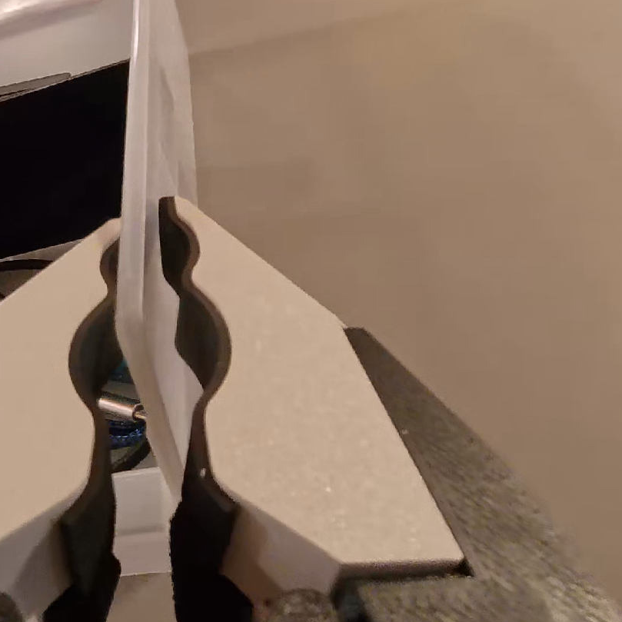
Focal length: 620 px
[INFO] farther item, point column 404, row 2 vs point column 430, row 494: point column 404, row 2
[INFO] 3D distance between point column 612, row 318 and point column 159, row 45 (centimetres): 16.0
[INFO] point column 106, row 345 ↔ point column 430, row 494 distance (centimetres): 5.5
